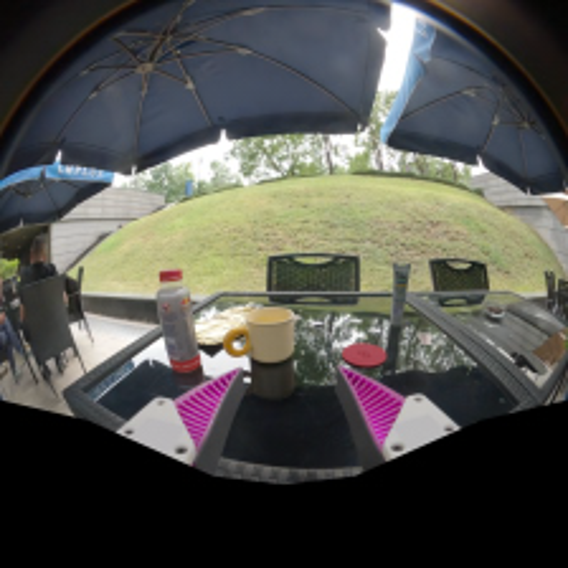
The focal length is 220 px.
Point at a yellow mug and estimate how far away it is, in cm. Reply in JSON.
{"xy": [270, 333], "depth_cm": 36.3}
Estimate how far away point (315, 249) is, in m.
3.54
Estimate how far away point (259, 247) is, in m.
3.74
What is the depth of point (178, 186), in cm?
535.9
